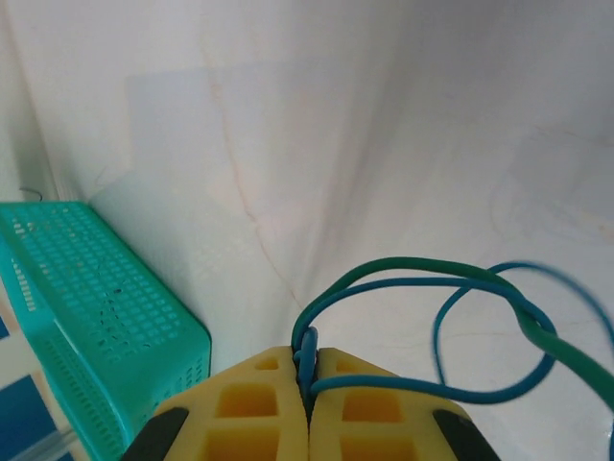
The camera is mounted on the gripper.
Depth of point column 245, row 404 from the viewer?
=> Roughly 7.3 centimeters.
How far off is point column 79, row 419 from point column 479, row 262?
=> Roughly 52.9 centimeters.
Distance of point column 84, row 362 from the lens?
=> Roughly 27.7 centimeters.
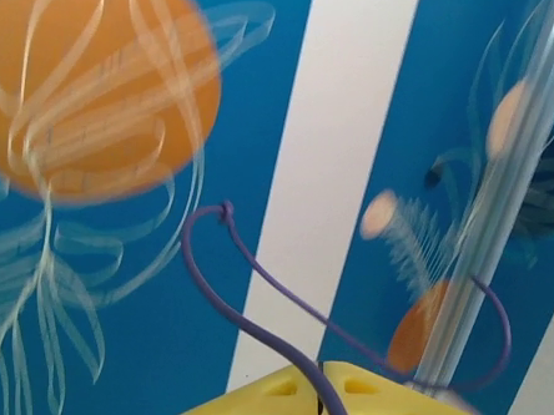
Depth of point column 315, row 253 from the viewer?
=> Roughly 50.3 centimeters.
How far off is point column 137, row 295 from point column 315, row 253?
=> Roughly 18.4 centimeters.
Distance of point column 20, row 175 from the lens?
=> Roughly 31.2 centimeters.
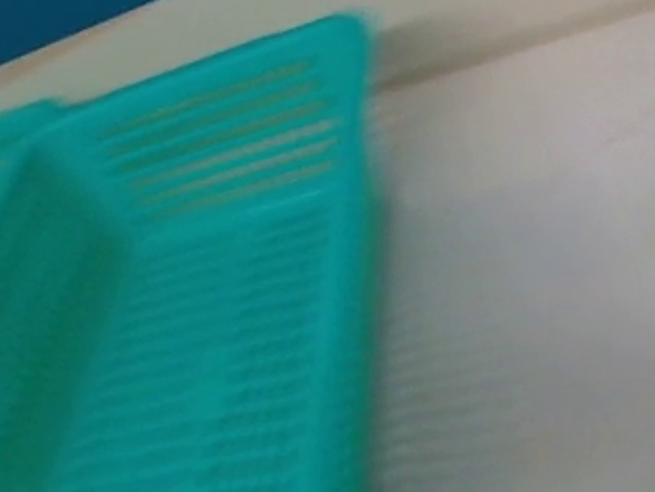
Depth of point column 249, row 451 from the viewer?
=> Roughly 42.1 centimeters.
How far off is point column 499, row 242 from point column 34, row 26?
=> Roughly 39.4 centimeters.
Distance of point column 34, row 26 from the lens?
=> Roughly 61.8 centimeters.
